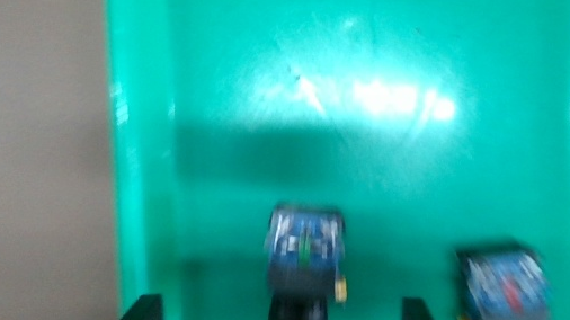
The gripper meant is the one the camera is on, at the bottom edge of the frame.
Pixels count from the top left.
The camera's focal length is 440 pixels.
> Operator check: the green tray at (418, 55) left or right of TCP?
right
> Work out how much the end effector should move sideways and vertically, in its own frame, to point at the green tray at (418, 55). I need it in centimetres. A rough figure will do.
right: 6 and up: 10
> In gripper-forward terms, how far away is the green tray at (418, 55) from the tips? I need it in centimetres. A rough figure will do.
7
